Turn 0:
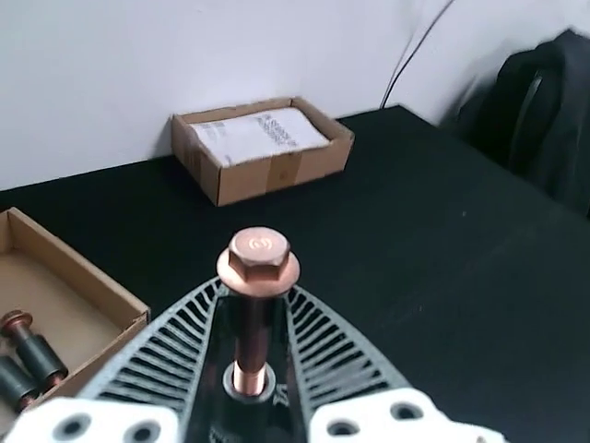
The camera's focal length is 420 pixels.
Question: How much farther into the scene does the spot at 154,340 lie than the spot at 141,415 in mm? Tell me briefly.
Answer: Just about 31 millimetres.

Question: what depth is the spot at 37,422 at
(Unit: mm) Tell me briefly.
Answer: 73 millimetres from the camera.

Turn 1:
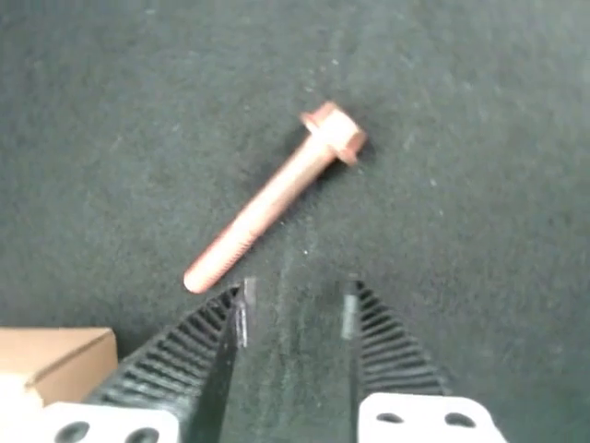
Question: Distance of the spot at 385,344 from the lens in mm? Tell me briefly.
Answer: Around 96 millimetres.

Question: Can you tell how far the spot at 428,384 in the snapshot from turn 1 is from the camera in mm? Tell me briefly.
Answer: Looks like 84 millimetres.

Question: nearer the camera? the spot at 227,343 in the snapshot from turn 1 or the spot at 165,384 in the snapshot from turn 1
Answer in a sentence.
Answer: The spot at 165,384 in the snapshot from turn 1 is the nearer one.

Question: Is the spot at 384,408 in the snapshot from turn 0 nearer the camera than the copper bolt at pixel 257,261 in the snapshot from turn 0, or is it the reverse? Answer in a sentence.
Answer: That's the spot at 384,408 in the snapshot from turn 0.

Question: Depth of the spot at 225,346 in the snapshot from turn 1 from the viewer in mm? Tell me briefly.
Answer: Depth: 104 millimetres.

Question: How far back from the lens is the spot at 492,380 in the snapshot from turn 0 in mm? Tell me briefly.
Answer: Maybe 338 millimetres.

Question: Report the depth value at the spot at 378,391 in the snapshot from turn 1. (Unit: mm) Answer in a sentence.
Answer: I'd say 81 millimetres.

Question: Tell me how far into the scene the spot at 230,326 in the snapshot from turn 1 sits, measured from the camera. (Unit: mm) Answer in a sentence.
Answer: It's roughly 109 millimetres from the lens.

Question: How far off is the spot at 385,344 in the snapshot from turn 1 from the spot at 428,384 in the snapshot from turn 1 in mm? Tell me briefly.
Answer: Close to 14 millimetres.

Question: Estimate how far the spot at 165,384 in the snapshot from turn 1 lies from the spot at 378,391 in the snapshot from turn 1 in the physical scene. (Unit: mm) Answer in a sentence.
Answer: I'd say 42 millimetres.

